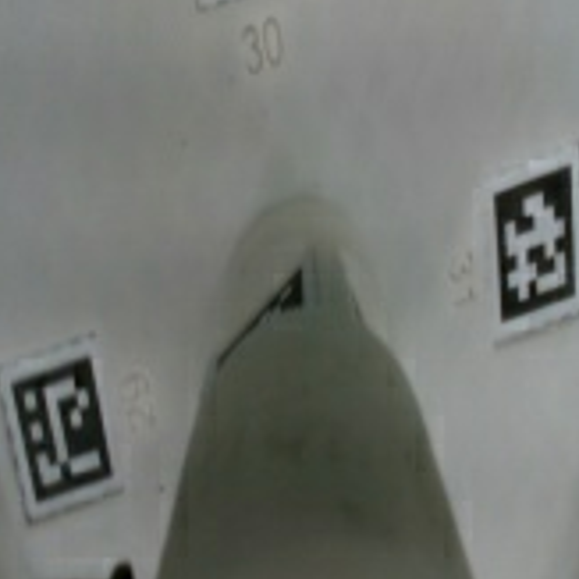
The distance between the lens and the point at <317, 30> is 13.2 centimetres.
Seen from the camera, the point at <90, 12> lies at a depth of 13.0 centimetres.
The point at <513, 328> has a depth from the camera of 14.4 centimetres.
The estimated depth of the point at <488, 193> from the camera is 13.8 centimetres.
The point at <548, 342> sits 14.5 centimetres from the camera.
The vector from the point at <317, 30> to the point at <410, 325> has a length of 4.8 centimetres.
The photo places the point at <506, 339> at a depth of 14.4 centimetres.
